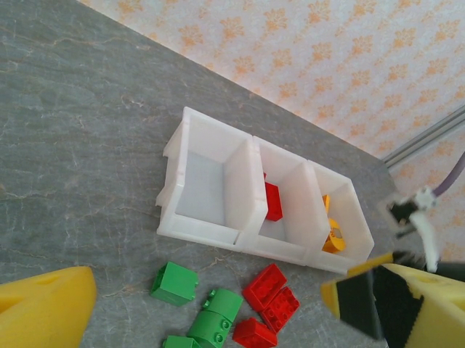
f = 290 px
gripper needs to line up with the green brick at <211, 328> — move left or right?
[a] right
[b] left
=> b
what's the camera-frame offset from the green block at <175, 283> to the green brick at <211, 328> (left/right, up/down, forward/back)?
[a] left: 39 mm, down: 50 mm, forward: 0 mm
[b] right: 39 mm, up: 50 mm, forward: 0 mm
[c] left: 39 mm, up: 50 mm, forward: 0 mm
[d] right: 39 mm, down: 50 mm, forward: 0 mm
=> d
